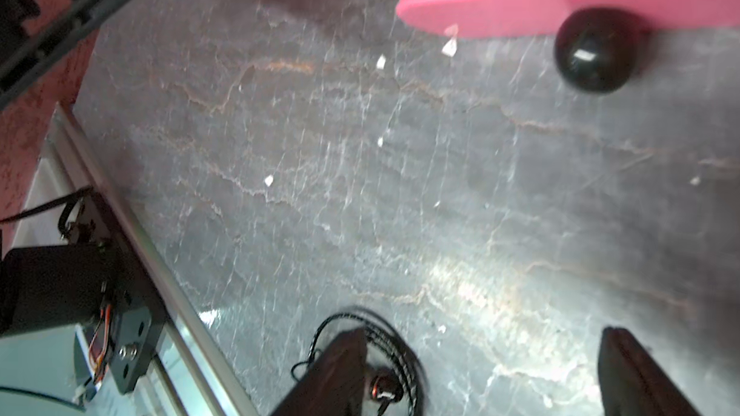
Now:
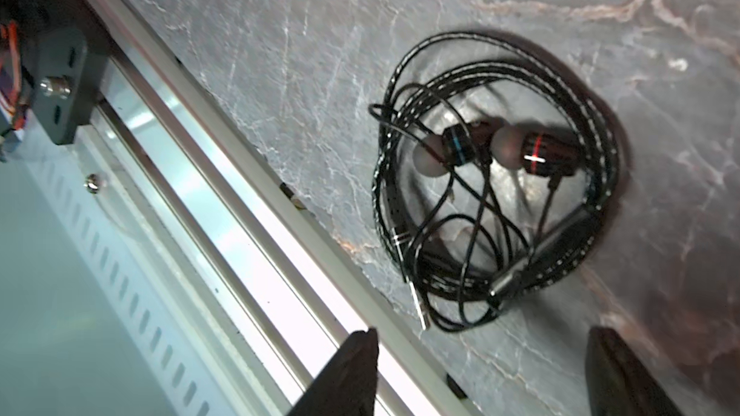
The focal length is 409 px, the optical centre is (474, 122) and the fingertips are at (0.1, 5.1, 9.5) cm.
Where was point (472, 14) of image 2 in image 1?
[353, 299]
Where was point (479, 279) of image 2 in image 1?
out of view
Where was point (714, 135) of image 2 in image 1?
[461, 370]
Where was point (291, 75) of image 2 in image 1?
[266, 337]
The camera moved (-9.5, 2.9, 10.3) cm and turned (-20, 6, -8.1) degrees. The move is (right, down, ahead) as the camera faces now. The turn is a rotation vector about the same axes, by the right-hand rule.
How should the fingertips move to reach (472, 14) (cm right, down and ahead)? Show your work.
Match in image 1: (353, 299)
Lens distortion: small
Without the rotation = (353, 299) rotated by (20, -6, 8.1) degrees = (303, 130)
Parallax in x = 303 - 472 = -169 px
Pixels from centre = 303 - 474 = -171 px
Depth = (focal length * move right - pixels from centre * move ahead) / parallax = (409 * (-9.5) - (-171) * 10.3) / (-169) = (-3885.5 - (-1761.3)) / (-169) = -2124.2 / (-169) = 12.6 cm
Right of the camera ~ -0.1 cm
Down from the camera ~ -3.1 cm
Offset = (right, down, depth) - fingertips = (-0.1, -3.1, 12.6) - (0.1, 5.1, 9.5) = (-0.2, -8.2, 3.1) cm
If I closed now, would that point be between the fingertips? no
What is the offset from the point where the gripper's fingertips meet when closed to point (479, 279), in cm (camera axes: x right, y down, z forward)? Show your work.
Match in image 1: out of view, so can't triangulate
Depth by eye ~ 12.6 cm
Right of the camera ~ 0.1 cm
Down from the camera ~ 4.5 cm
Offset = (right, down, depth) - fingertips = (0.1, 4.5, 12.6) - (0.1, 5.1, 9.5) = (0.0, -0.6, 3.1) cm
If I closed now, would that point be between the fingertips? no
